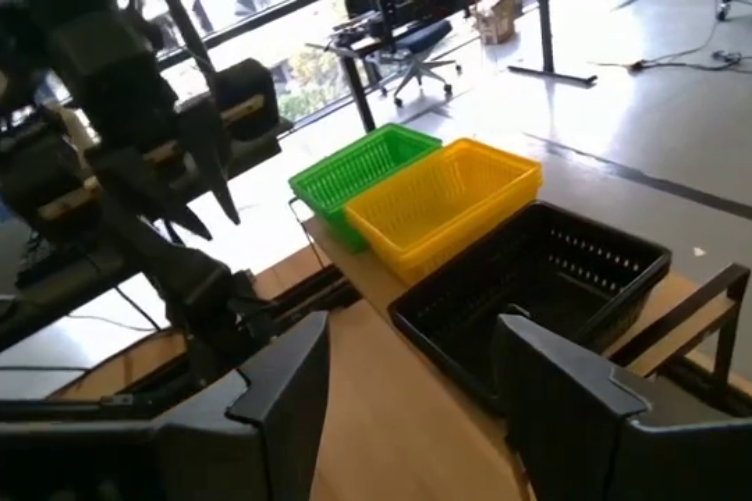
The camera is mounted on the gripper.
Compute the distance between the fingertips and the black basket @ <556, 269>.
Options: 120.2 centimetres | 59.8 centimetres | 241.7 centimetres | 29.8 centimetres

29.8 centimetres

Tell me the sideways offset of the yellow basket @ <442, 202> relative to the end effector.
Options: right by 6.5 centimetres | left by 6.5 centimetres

right by 6.5 centimetres

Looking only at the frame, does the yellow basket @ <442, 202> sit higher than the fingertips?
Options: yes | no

yes

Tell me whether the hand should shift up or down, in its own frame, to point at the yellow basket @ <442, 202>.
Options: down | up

down

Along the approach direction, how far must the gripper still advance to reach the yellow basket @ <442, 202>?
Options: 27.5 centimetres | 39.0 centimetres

39.0 centimetres

